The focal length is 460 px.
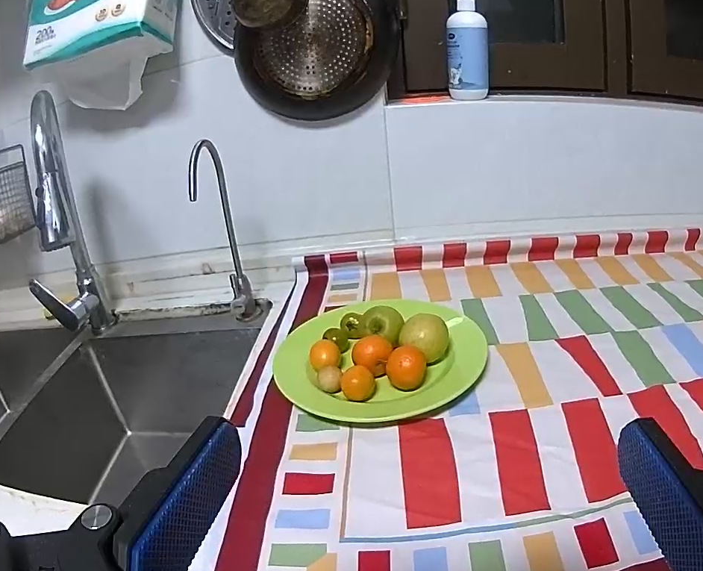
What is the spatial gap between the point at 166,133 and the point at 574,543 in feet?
2.37

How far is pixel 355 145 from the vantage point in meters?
0.64

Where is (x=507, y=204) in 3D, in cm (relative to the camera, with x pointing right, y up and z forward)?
(23.6, 12.4, 66.3)

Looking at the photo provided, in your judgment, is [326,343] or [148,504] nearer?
[148,504]

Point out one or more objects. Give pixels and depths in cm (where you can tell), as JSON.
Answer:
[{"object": "green apple", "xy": [384, 322], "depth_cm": 47.1}, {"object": "pump bottle", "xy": [466, 45], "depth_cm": 57.4}, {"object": "green plate", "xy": [469, 362], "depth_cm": 43.3}, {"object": "sink", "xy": [32, 403]}, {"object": "pale yellow-green fruit", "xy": [425, 337], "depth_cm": 43.9}]

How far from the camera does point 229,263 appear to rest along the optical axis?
721mm

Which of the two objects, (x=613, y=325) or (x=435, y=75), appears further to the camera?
(x=435, y=75)

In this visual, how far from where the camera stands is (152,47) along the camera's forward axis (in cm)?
52.9

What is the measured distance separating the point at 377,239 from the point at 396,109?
0.653ft

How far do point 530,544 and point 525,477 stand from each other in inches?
2.46

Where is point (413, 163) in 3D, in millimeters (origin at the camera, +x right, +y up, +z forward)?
(87, 179, 649)

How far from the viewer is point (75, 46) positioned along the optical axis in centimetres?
47.9

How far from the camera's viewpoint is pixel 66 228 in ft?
1.45

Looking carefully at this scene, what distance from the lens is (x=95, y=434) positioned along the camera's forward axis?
1.472 ft

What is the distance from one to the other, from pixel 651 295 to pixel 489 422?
13.35 inches

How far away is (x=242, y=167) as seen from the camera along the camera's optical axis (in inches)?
26.32

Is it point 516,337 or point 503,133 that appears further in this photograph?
point 503,133

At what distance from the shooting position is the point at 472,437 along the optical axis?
35.8 cm
